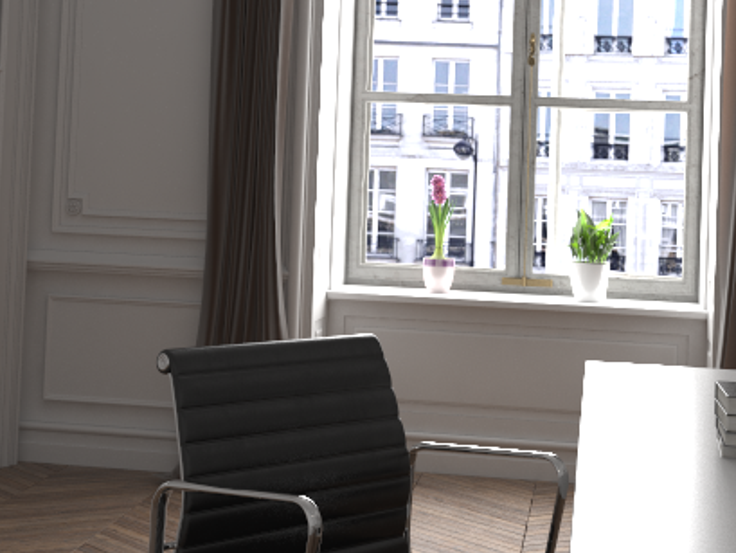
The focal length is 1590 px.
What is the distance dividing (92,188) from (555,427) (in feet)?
6.66

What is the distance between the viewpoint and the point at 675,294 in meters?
6.54

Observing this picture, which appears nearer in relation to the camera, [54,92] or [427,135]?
[54,92]

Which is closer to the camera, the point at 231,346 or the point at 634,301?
the point at 231,346

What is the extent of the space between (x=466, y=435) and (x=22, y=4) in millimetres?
2411

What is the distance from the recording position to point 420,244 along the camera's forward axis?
9540 mm

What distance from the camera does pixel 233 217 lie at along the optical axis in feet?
19.8

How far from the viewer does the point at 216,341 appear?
6.03 metres

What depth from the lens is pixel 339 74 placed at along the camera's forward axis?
6.37 meters

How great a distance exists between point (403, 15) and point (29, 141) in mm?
3824

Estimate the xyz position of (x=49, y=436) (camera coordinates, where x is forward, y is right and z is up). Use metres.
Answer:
(6.24, -1.23, -0.61)

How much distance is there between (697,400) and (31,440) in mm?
3503

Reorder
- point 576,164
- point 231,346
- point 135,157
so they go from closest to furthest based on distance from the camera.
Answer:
1. point 231,346
2. point 135,157
3. point 576,164

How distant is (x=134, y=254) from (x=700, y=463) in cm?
378

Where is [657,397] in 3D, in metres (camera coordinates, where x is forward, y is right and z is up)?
(3.43, 0.61, -0.25)

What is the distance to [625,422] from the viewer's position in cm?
308

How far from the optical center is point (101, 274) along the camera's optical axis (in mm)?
6203

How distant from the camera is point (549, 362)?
249 inches

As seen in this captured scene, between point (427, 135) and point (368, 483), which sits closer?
point (368, 483)

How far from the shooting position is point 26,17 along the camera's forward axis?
602 centimetres

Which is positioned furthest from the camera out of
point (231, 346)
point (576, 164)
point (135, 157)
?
point (576, 164)

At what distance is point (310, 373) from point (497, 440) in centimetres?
377

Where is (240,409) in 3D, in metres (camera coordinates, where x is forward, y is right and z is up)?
(2.53, -0.20, -0.21)
